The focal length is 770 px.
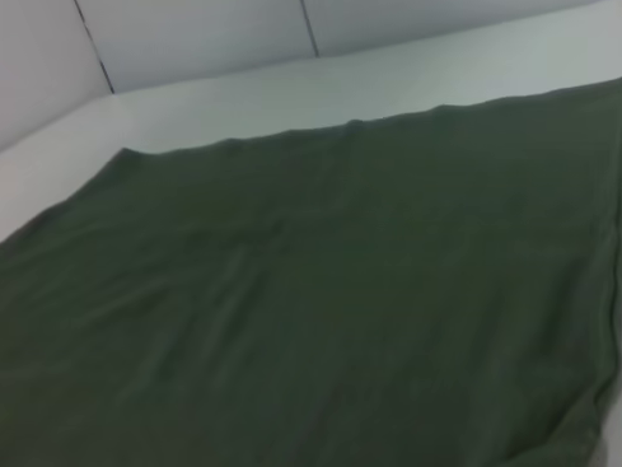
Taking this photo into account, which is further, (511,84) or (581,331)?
(511,84)

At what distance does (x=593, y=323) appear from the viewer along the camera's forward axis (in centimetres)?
32.9

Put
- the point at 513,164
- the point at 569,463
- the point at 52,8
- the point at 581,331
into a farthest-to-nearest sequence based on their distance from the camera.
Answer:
the point at 52,8 → the point at 513,164 → the point at 581,331 → the point at 569,463

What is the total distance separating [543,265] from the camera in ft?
1.29

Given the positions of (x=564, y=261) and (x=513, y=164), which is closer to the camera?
(x=564, y=261)

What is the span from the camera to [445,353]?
0.35m

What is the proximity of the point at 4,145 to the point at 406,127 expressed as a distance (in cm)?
66.9

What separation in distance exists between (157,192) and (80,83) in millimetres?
593

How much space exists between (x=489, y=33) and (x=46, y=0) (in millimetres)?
669

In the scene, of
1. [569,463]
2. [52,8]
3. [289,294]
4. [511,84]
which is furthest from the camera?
[52,8]

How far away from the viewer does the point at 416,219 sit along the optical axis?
49.0 cm

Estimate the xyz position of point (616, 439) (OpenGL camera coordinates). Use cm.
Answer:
(10.9, -7.3, -27.2)

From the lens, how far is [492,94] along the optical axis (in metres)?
0.68

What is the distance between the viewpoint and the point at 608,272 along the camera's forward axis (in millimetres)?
366

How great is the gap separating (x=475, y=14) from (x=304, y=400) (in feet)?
2.29

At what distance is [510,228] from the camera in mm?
441

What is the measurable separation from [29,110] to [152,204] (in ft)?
1.82

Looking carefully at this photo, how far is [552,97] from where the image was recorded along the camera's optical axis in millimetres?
628

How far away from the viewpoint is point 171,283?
0.51 meters

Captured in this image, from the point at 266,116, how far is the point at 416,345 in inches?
20.67

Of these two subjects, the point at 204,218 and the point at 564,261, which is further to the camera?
the point at 204,218

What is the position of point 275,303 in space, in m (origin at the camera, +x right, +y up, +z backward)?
(-0.020, -0.040, -0.441)

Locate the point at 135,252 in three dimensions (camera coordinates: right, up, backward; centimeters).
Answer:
(-13.0, -1.4, -58.2)
